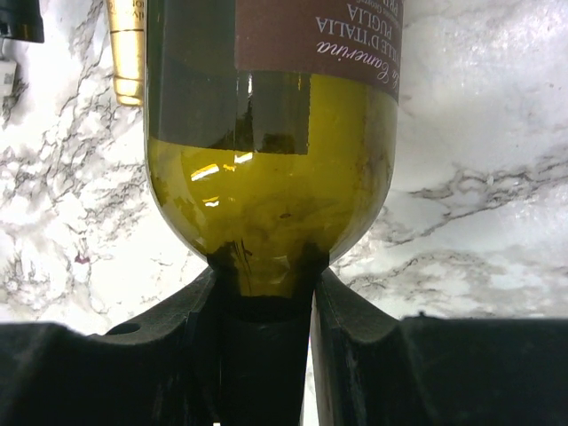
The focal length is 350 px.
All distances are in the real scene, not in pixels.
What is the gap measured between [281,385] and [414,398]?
76mm

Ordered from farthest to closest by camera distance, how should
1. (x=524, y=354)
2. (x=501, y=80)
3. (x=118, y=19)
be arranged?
(x=118, y=19), (x=501, y=80), (x=524, y=354)

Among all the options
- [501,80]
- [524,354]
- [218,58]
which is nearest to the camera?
[524,354]

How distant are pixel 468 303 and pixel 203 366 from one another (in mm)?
159

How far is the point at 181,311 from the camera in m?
0.09

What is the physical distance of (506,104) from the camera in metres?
0.16

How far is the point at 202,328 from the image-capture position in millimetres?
88

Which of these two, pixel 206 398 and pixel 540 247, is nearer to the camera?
pixel 206 398

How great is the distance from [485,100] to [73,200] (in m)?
0.34

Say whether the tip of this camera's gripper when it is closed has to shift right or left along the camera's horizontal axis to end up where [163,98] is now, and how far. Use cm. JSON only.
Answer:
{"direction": "left", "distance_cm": 2.3}

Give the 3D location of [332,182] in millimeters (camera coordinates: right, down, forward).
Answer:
(10, -8, 80)

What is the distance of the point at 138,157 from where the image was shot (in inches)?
10.76

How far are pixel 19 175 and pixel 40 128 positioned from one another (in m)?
0.07

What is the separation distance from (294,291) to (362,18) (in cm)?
7.1

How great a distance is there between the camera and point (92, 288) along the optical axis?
0.36 metres

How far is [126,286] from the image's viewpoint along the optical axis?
331 mm

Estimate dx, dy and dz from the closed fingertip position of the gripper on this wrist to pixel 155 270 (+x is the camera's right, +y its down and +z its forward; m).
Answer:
(-0.109, 0.028, 0.155)

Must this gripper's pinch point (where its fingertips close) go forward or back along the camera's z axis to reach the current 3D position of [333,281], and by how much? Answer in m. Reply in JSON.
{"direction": "back", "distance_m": 0.042}

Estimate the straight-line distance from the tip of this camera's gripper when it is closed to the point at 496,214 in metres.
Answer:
0.11

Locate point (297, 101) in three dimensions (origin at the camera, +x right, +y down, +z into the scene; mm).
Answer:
(2, -24, 75)

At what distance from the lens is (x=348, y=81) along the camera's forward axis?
7.7 cm

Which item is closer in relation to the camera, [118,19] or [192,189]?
[192,189]

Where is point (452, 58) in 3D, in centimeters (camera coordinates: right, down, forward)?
(7.7, -7.4, 16.1)

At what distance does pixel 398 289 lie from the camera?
20.7cm

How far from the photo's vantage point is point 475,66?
158mm

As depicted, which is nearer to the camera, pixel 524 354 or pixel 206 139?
pixel 524 354

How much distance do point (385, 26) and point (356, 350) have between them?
0.252 ft
